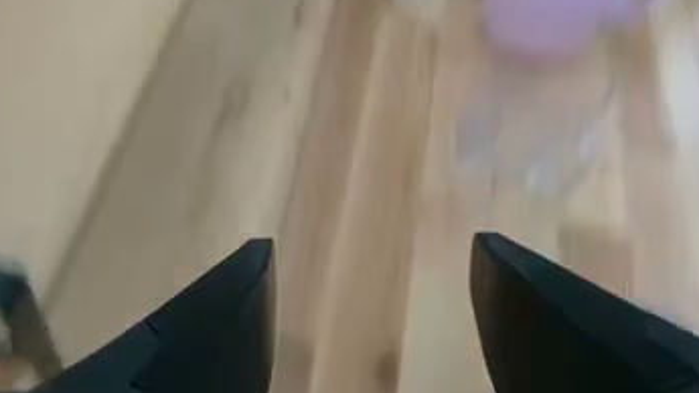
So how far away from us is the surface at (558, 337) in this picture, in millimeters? approx. 79mm
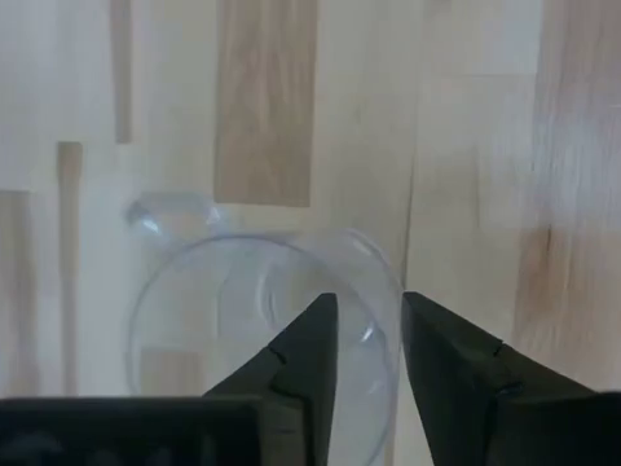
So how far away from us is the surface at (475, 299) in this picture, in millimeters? approx. 167mm
